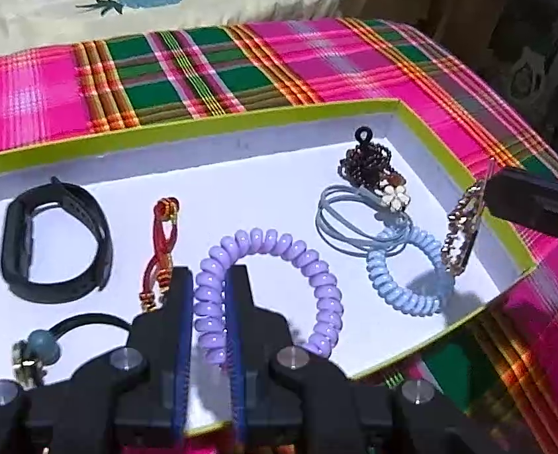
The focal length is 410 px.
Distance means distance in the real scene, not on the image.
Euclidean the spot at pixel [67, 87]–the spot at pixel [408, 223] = 256 millimetres
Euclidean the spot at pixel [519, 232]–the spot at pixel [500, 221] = 62 millimetres
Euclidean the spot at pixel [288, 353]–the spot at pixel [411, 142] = 222 millimetres
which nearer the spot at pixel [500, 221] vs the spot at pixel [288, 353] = The spot at pixel [288, 353]
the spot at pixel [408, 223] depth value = 229 millimetres
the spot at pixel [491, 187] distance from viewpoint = 152 millimetres
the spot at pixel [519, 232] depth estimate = 258 millimetres
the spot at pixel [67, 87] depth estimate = 262 millimetres
